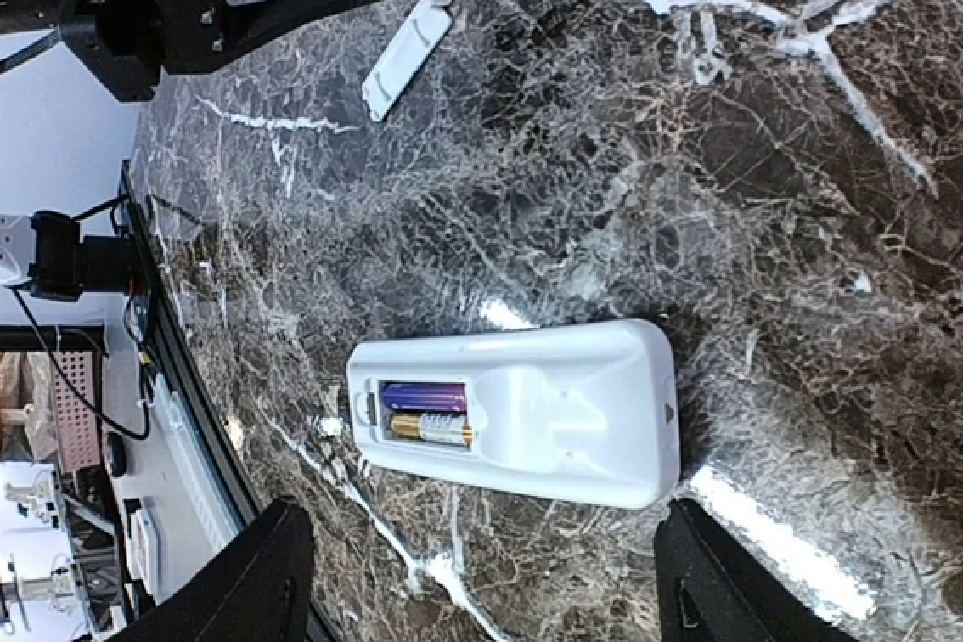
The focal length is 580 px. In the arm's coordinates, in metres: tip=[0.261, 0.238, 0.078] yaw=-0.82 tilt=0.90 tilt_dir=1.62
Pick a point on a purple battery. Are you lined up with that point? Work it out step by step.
Purple battery: at (445, 396)
Where the gripper would land if it went straight down: (634, 464)
Offset right in the image ≈ -0.067 m
Offset up in the image ≈ 0.009 m
Image right, in the arm's axes = (cos(yaw), sin(yaw)) = (cos(-0.82), sin(-0.82)) = (0.682, -0.731)
Image up, in the arm's axes = (-sin(yaw), cos(yaw)) = (0.731, 0.682)
Move = offset right · image right + offset up · image up = -0.067 · (0.682, -0.731) + 0.009 · (0.731, 0.682) = (-0.039, 0.055) m
New position = tip + move = (0.261, 0.238) + (-0.039, 0.055) = (0.222, 0.293) m
Length of the move = √((-0.039)² + 0.055²) = 0.067 m
Lined up (within 0.02 m)? 0.067 ≥ 0.02, so no
